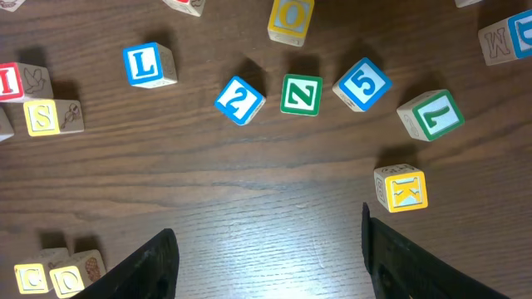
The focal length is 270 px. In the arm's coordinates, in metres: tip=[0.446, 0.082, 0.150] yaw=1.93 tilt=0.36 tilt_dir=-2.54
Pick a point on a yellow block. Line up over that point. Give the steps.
Yellow block: pixel (39, 109)
Where the gripper would land: (279, 173)
Offset right in the image: about -0.206 m
Offset up in the image: about 0.058 m
Image right, in the arm's axes = (cos(yaw), sin(yaw)) = (cos(1.93), sin(1.93)) = (-0.352, 0.936)
Image up, in the arm's axes = (-sin(yaw), cos(yaw)) = (-0.936, -0.352)
Move = offset right * image right + offset up * image up = -0.206 * (-0.352, 0.936) + 0.058 * (-0.936, -0.352) = (0.018, -0.213) m
Target = tip + move = (0.446, 0.082) + (0.018, -0.213) = (0.464, -0.131) m
Distance to move = sqrt(0.018^2 + (-0.213)^2) = 0.214 m
Already lined up (within 0.02 m)? 0.214 >= 0.02, so no
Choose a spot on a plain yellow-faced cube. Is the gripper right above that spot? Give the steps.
Plain yellow-faced cube: pixel (400, 178)
Where the gripper would land: (279, 173)
Offset right in the image: about 0.096 m
Offset up in the image: about 0.002 m
Image right, in the arm's axes = (cos(yaw), sin(yaw)) = (cos(1.93), sin(1.93)) = (-0.352, 0.936)
Image up, in the arm's axes = (-sin(yaw), cos(yaw)) = (-0.936, -0.352)
Move = offset right * image right + offset up * image up = 0.096 * (-0.352, 0.936) + 0.002 * (-0.936, -0.352) = (-0.036, 0.089) m
Target = tip + move = (0.446, 0.082) + (-0.036, 0.089) = (0.410, 0.171) m
Distance to move = sqrt((-0.036)^2 + 0.089^2) = 0.096 m
Lined up (within 0.02 m)? 0.096 >= 0.02, so no
